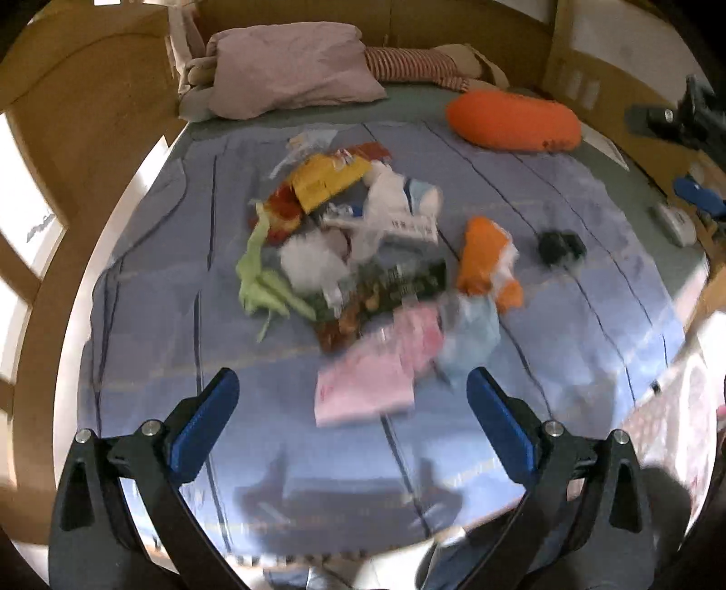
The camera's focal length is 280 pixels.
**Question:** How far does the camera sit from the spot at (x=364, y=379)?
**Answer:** It's roughly 207 millimeters from the lens.

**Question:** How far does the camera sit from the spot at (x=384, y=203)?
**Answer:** It's roughly 327 millimeters from the lens.

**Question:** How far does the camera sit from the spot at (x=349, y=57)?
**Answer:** It's roughly 620 millimeters from the lens.

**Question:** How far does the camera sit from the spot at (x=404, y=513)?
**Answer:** It's roughly 174 millimeters from the lens.

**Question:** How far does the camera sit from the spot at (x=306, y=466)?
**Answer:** It's roughly 196 millimeters from the lens.

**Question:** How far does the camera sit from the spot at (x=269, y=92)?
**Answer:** It's roughly 552 millimeters from the lens.

